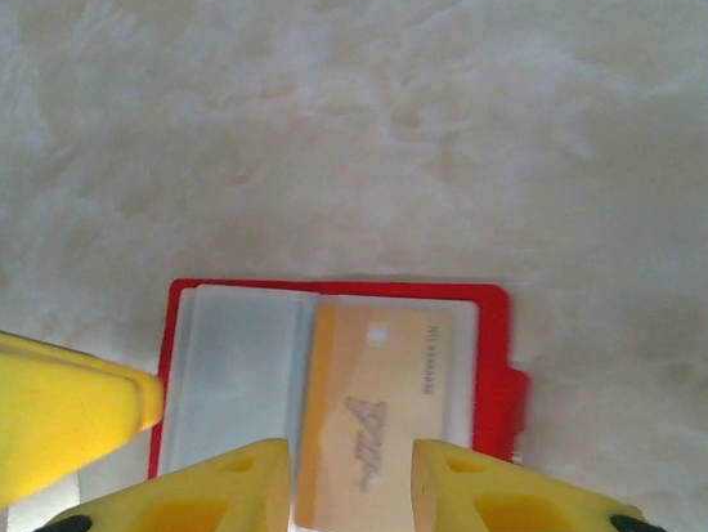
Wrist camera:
Between pixel <564, 420> and pixel <273, 316>, the greater distance from the camera belongs to pixel <273, 316>.
The distance from the camera to pixel <581, 309> is 0.18m.
Pixel <1, 74> lies at roughly 0.35m from the camera.
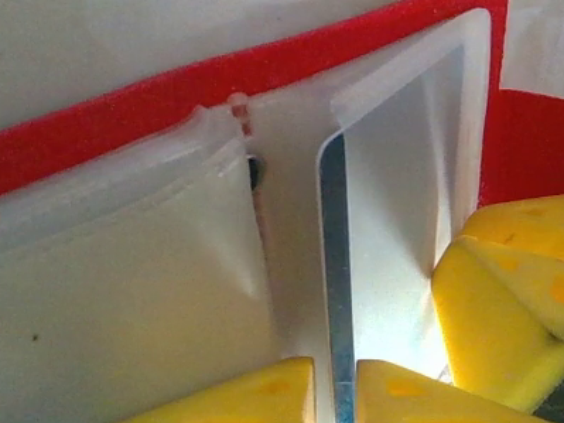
Between pixel <403, 98> and pixel <216, 157>, the greater distance from the camera belongs to pixel <403, 98>.
The distance from the camera to pixel <369, 85> is 0.09m.
Pixel <198, 204> lies at roughly 0.07m from the camera.
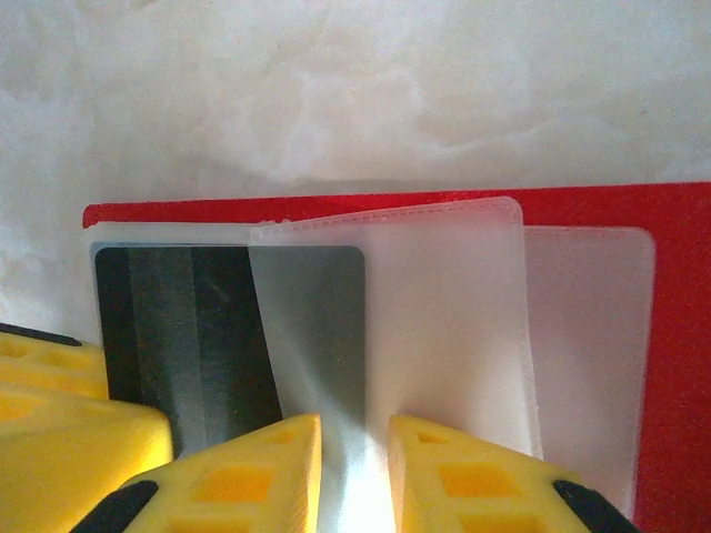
The distance from the camera to pixel <176, 290> is 0.09m.
Pixel <32, 74> lies at roughly 0.14m from the camera.
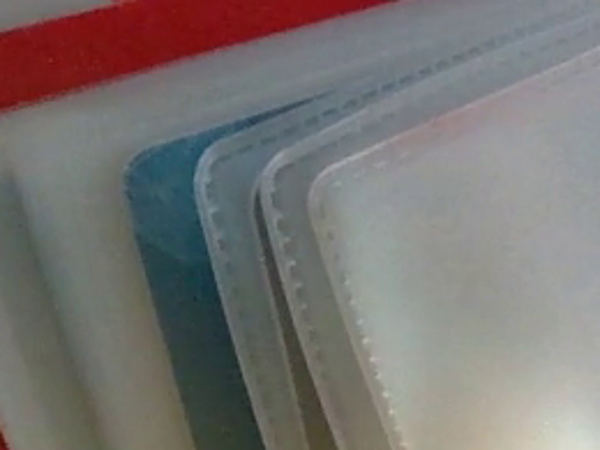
The distance from the camera to pixel <469, 418> is 0.08m.
Pixel <211, 146> lies at roughly 0.07m from the camera.
